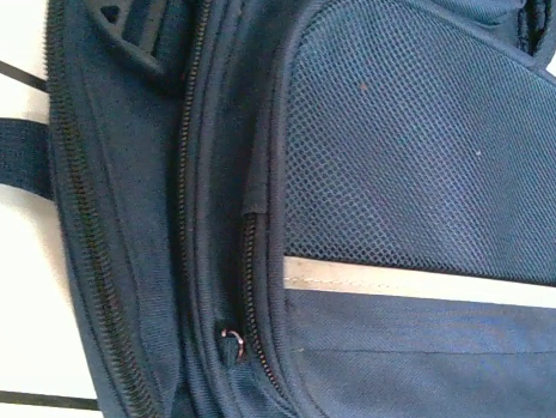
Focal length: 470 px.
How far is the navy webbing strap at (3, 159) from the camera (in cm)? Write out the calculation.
Real size ≈ 2.0 cm
Endpoints: (3, 119), (3, 183)
Size in pixels = 183 − 119 = 64 px
Distance from the camera = focal length × real size ÷ size in pixels = 470 × 2.0 ÷ 64 = 14.7 cm
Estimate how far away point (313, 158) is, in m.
0.151
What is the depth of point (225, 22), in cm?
15.9
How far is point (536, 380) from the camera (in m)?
0.212
